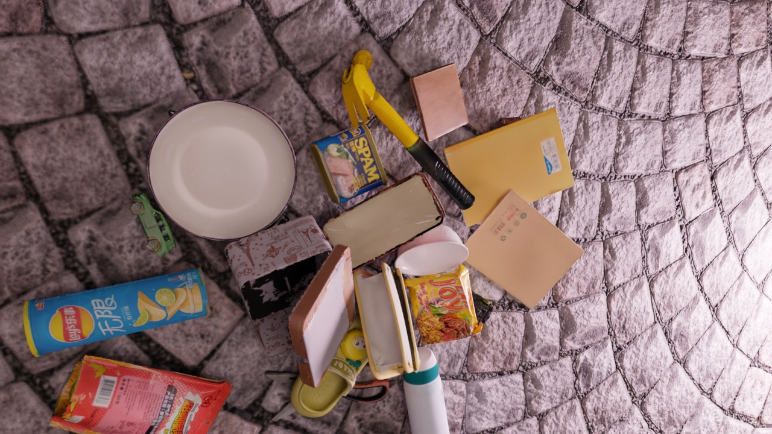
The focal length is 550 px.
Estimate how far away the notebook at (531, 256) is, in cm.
98.5
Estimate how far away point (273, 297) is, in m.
0.664
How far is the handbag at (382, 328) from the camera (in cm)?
85.7
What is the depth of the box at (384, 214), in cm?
80.7
